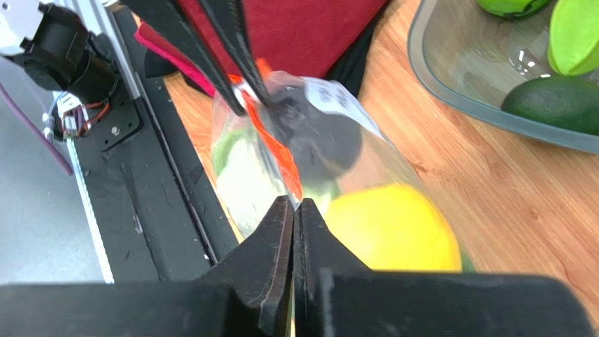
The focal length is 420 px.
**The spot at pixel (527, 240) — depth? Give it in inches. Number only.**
14.9

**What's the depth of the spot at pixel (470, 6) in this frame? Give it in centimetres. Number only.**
46.4

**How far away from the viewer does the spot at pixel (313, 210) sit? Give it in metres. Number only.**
0.128

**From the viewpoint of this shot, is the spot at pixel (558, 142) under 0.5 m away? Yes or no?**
Yes.

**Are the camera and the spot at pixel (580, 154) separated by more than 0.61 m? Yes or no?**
No.

